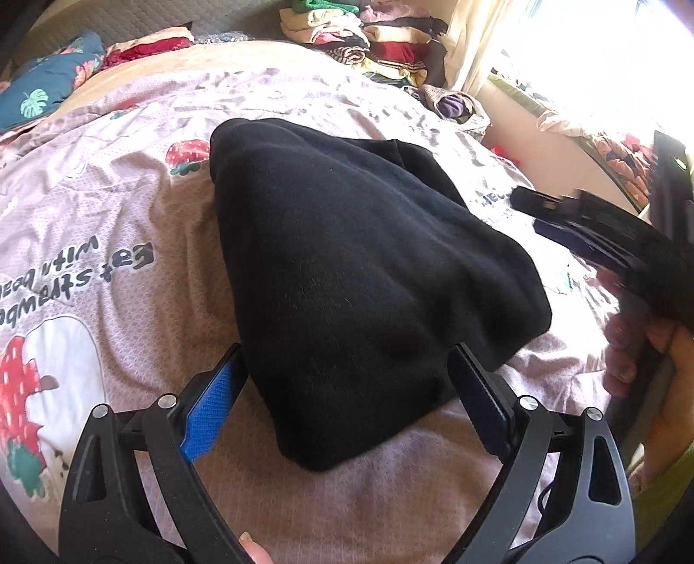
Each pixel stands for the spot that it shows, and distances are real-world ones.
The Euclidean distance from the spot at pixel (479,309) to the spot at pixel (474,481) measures 103 mm.
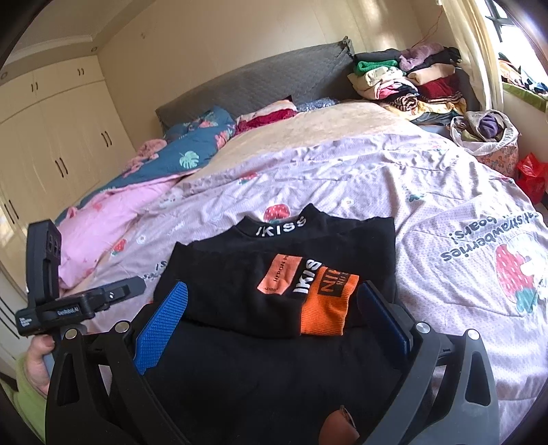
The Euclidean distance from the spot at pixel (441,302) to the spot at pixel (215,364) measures 268 mm.
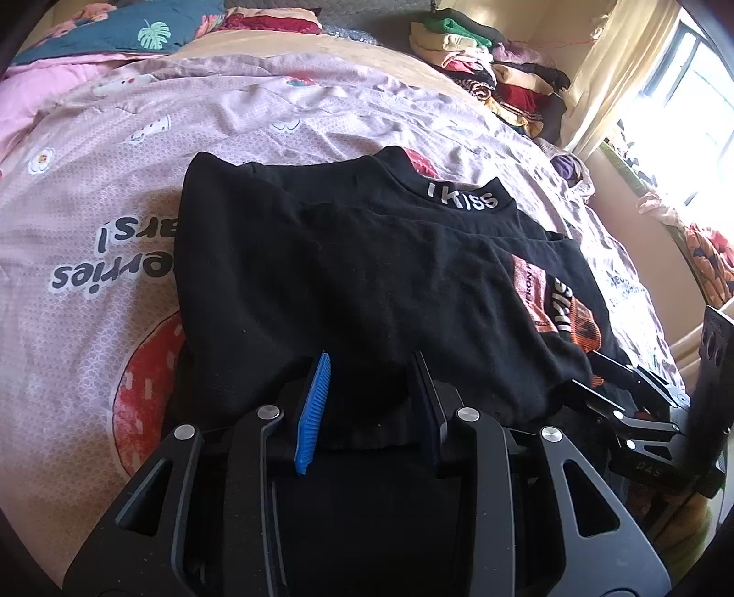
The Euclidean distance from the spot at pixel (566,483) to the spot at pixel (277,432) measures 77 mm.
